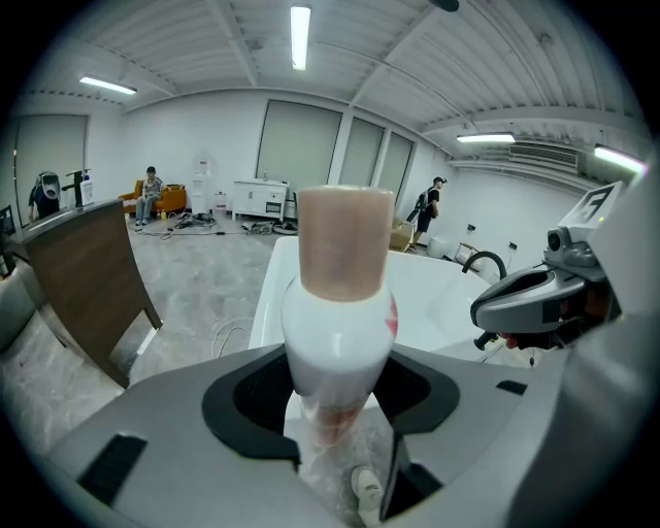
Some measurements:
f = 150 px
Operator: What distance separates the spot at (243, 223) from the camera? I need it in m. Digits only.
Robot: 2.52
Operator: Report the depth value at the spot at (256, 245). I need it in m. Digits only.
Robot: 1.92
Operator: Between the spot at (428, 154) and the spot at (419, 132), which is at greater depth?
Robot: spot at (428, 154)
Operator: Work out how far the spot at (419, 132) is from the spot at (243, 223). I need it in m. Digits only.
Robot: 4.15
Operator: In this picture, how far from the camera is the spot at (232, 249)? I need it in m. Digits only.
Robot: 1.70
